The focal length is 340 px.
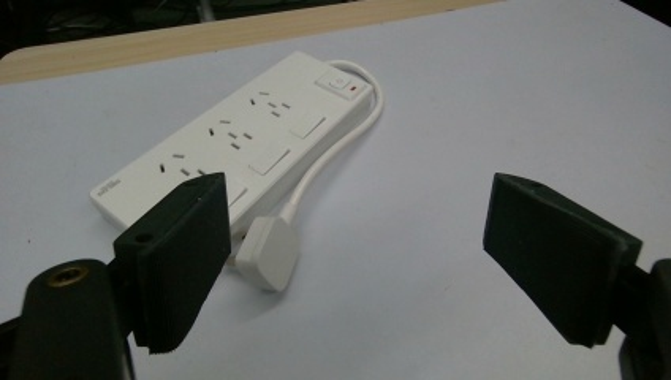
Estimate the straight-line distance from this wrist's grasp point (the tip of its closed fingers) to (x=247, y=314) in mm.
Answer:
127

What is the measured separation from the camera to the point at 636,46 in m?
0.436

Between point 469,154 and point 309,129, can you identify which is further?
point 469,154

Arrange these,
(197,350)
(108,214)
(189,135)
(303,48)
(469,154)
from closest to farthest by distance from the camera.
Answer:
(197,350), (108,214), (189,135), (469,154), (303,48)

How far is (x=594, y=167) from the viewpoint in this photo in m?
0.295

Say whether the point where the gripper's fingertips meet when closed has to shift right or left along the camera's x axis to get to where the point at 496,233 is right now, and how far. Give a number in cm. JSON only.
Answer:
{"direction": "right", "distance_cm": 3.6}

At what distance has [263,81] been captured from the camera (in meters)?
0.291

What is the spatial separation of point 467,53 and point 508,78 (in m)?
0.056

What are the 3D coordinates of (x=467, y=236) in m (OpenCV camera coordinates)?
(0.093, 0.033, 0.242)

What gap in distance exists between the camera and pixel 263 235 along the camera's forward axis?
0.191 meters

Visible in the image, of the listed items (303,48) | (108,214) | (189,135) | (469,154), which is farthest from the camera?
(303,48)

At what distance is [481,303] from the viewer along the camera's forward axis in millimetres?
214

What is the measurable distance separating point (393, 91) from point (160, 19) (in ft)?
5.620

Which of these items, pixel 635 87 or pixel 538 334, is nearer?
pixel 538 334

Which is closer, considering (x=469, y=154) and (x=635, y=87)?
(x=469, y=154)

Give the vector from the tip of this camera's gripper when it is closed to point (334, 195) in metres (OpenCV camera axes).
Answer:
(-0.011, 0.002, 0.143)

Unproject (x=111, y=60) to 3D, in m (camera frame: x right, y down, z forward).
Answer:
(-0.240, -0.138, 0.364)

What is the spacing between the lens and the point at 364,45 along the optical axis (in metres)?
0.382

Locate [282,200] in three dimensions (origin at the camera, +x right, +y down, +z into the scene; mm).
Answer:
(-38, 7, 245)

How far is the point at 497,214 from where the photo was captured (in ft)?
0.321

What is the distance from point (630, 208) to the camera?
271 mm

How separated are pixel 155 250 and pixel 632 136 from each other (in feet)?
1.357

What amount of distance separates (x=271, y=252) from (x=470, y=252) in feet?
0.446

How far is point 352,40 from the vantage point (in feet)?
1.268

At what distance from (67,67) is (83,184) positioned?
7.57 inches

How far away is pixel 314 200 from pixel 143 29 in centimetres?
174.5

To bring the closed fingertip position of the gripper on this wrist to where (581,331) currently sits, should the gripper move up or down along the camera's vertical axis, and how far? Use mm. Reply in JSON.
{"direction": "down", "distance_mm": 28}
